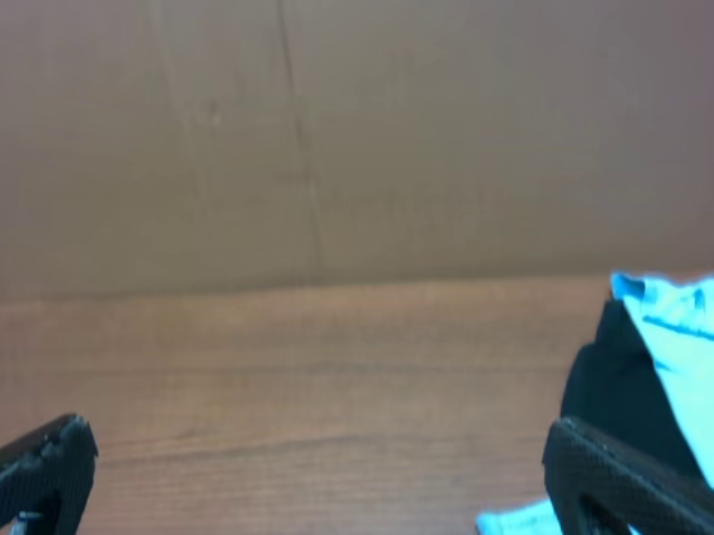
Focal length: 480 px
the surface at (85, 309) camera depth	68.5 cm
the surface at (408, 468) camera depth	41.9 cm
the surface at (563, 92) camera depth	55.2 cm
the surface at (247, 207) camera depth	63.4 cm
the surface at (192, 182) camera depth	61.5 cm
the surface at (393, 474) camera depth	41.6 cm
